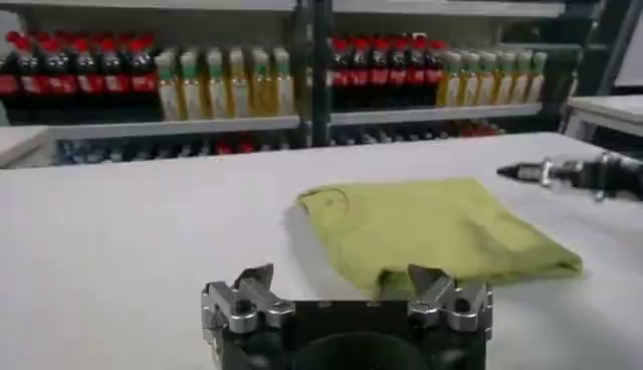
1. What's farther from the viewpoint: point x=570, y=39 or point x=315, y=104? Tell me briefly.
Point x=570, y=39 sits farther back.
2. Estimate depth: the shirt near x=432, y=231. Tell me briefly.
The depth is 37 cm.
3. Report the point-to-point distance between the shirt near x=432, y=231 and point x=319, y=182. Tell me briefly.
Roughly 20 cm in a straight line.
